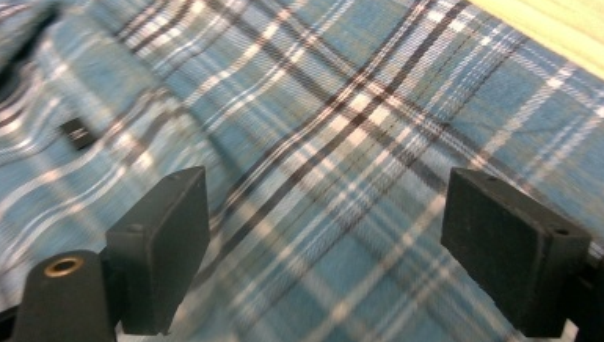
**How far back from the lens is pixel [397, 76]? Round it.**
Approx. 15 cm.

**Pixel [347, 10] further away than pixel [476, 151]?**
Yes.

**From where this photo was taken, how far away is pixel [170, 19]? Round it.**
Approx. 16 cm.

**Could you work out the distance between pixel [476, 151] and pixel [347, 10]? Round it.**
Approx. 9 cm.

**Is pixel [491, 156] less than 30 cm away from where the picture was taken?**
Yes.

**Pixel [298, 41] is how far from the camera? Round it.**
Approx. 16 cm.

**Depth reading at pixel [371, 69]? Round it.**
Approx. 15 cm.

